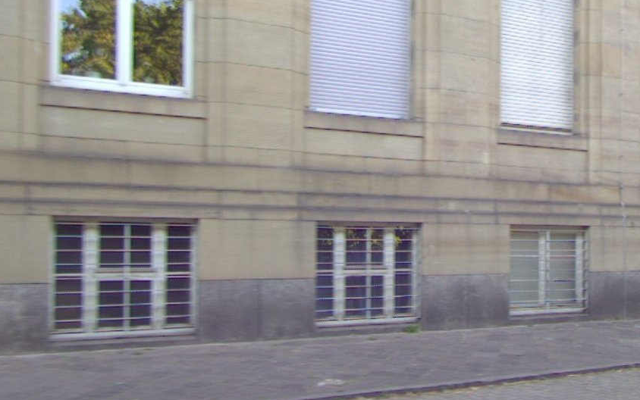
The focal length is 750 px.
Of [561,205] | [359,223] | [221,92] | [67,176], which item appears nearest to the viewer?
[67,176]

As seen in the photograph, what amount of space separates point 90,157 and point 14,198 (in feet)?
3.11

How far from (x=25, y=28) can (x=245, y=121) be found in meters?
2.71

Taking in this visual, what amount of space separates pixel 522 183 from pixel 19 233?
7.28m

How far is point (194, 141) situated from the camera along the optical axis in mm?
9893

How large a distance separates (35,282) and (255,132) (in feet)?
10.4

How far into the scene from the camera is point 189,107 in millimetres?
9827

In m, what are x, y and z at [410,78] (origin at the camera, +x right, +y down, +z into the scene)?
(1.39, -1.77, 11.27)

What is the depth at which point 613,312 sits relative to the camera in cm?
1234

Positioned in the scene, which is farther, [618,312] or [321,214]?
[618,312]

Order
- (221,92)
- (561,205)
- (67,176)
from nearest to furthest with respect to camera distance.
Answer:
(67,176)
(221,92)
(561,205)

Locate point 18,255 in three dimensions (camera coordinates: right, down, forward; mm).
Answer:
(-3348, 609, 8805)

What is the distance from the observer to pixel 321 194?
10.3 meters

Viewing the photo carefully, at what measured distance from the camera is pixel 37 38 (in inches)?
362

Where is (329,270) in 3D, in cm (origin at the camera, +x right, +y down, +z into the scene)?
(15, 97, 1068)

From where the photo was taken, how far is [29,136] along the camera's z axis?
9.08 metres

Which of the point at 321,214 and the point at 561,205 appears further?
the point at 561,205

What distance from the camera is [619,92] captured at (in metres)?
12.7

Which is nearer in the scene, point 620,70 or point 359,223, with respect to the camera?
point 359,223

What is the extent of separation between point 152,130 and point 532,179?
5954 millimetres

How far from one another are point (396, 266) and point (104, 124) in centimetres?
442

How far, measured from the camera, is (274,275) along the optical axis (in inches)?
391

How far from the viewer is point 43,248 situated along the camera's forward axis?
29.4 feet
